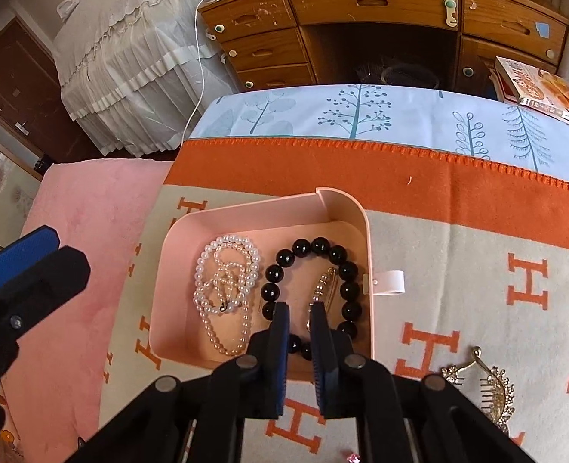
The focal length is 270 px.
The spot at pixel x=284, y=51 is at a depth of 0.781 m.
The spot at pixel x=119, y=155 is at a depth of 1.771 m.
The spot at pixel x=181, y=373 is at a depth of 0.215 m.
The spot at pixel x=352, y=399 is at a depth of 0.067 m.
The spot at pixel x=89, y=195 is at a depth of 0.689 m.
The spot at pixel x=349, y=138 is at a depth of 0.260 m.
